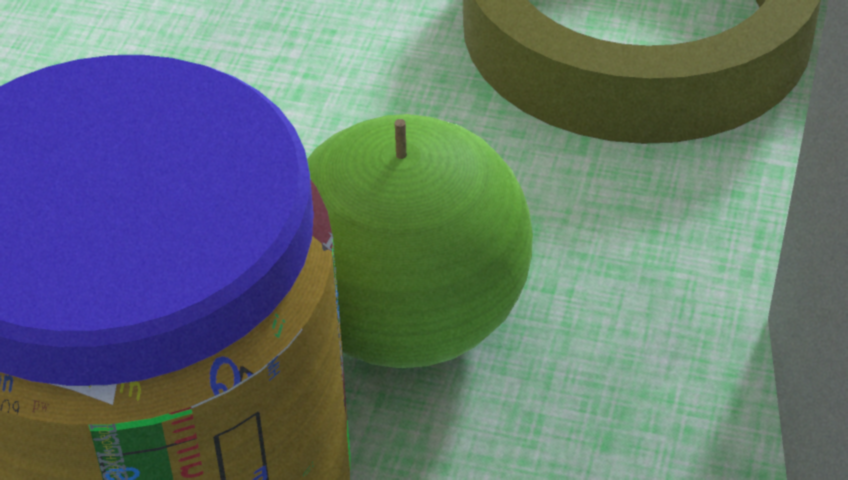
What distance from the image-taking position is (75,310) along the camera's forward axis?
0.310m

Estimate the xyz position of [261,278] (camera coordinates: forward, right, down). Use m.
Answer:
(0.317, -0.030, 0.007)

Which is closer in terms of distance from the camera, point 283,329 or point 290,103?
point 283,329

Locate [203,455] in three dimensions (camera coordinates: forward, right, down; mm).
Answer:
(331, -42, 41)

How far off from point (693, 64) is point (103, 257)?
204mm

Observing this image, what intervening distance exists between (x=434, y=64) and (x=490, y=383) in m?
0.119

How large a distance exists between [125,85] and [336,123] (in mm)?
143

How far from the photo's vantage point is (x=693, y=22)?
51.7cm

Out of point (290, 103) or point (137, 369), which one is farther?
point (290, 103)

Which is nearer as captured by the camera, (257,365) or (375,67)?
(257,365)

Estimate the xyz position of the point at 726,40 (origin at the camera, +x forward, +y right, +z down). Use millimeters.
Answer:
(474, 82, -54)

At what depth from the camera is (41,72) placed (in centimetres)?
35.4

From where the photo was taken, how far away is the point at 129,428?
12.57 inches

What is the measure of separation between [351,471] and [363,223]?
0.060 metres

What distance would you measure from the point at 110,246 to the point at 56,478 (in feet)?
0.154

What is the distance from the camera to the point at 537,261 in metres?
0.452

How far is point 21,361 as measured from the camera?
12.29 inches

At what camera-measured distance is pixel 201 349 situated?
316mm

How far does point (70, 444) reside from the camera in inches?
12.68

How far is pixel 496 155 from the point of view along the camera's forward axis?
0.412 meters

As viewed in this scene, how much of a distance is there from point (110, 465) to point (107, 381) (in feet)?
0.069
